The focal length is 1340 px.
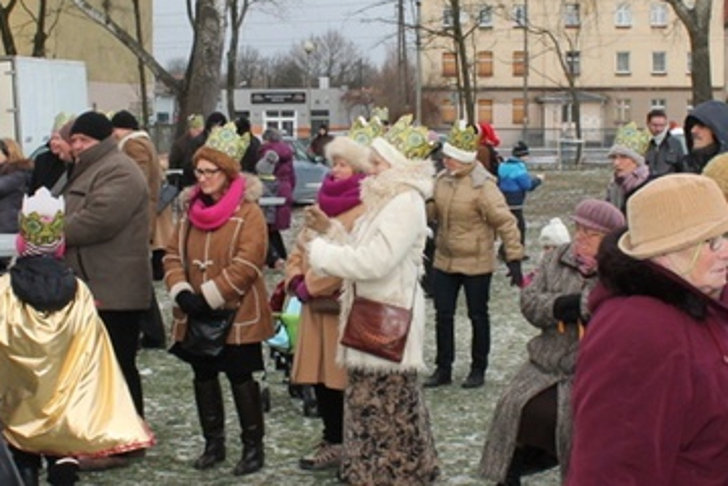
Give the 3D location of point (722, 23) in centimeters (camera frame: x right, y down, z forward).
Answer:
(1814, -1111, 6845)

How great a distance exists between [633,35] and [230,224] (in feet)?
241

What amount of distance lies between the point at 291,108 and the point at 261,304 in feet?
198

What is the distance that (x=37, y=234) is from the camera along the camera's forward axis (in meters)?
6.29

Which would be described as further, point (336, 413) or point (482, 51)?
point (482, 51)

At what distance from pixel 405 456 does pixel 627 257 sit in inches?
148

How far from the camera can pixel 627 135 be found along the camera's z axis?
38.2 ft

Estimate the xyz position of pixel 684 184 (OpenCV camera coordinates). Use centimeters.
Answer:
(78, -14, 331)

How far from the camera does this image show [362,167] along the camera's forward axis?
684 cm

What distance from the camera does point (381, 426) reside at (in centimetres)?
685

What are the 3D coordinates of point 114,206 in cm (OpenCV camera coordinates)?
(-139, -20, 745)

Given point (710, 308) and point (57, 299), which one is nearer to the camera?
point (710, 308)

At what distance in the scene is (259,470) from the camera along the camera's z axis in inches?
296

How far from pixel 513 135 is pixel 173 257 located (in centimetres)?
6539

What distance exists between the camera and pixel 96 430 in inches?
239

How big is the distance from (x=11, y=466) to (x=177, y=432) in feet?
15.5

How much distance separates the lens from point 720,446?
3.15 meters

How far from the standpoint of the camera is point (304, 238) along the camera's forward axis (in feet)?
23.7

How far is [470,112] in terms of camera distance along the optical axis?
3514cm

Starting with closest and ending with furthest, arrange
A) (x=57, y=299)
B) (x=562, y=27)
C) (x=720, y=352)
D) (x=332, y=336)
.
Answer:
(x=720, y=352)
(x=57, y=299)
(x=332, y=336)
(x=562, y=27)

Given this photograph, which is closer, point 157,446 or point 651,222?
point 651,222

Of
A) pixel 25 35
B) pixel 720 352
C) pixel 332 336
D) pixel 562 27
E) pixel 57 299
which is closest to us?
pixel 720 352

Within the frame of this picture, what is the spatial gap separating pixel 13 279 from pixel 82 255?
4.17 ft
